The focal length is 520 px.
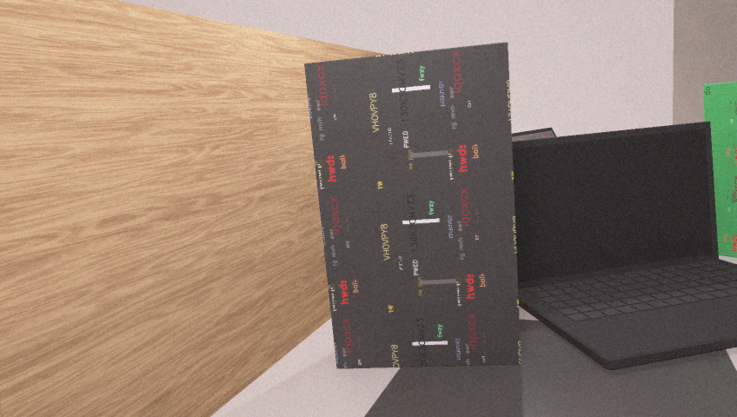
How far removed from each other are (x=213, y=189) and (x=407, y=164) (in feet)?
1.429

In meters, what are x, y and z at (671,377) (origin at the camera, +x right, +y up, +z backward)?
(0.257, -0.143, -0.440)

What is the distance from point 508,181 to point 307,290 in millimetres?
674

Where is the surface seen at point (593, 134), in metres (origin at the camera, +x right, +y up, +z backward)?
(0.285, 0.094, -0.657)

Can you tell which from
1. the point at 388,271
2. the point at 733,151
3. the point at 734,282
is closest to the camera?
the point at 388,271

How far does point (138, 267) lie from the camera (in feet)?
2.202

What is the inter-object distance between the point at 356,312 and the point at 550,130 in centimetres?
89.5

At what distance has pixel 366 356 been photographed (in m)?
0.502

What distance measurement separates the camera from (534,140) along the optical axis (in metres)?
0.645

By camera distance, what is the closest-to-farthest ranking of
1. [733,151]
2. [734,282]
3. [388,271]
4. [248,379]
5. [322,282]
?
1. [388,271]
2. [734,282]
3. [733,151]
4. [248,379]
5. [322,282]

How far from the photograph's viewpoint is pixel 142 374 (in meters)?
0.674

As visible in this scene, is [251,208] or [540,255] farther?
[251,208]

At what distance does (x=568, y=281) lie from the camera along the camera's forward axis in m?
0.659

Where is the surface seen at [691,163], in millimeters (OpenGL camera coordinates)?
(425, 59, -683)

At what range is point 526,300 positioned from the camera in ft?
2.004

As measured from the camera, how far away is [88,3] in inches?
24.00

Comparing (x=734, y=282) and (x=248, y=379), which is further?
(x=248, y=379)

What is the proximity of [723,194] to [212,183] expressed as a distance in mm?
743

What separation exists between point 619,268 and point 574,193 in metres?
0.118

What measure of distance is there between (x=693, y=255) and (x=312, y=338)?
51.2 centimetres

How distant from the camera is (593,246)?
0.665 metres

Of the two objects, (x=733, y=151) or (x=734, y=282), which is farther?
(x=733, y=151)

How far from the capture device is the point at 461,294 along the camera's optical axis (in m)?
0.479
